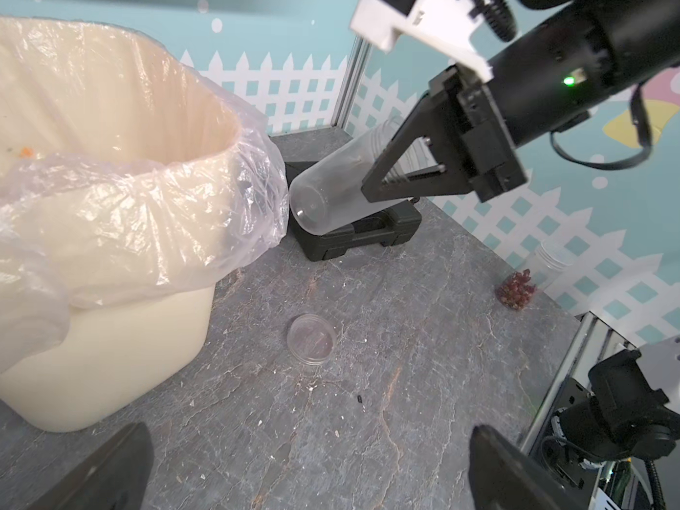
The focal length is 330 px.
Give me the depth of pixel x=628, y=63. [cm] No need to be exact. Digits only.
19

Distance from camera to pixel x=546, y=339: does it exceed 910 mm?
No.

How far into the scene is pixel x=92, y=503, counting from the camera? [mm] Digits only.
67

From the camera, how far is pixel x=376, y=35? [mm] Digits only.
199

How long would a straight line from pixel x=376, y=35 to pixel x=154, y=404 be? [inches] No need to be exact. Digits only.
14

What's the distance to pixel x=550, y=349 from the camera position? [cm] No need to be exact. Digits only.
60

